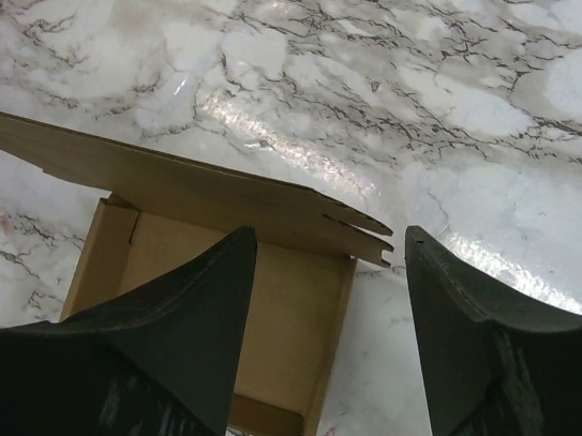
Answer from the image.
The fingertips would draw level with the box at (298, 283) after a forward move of 0.020 metres.
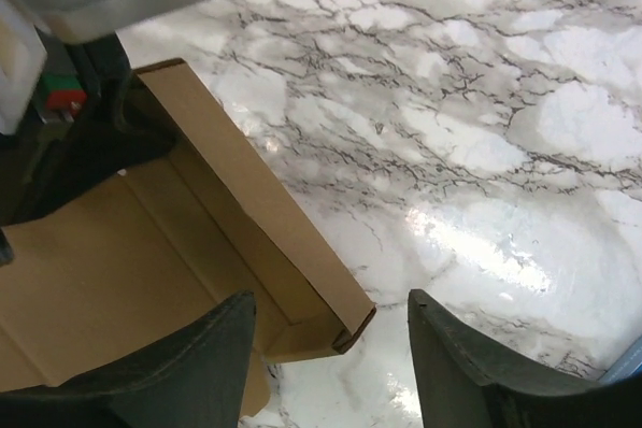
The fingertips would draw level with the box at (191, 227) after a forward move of 0.076 metres.
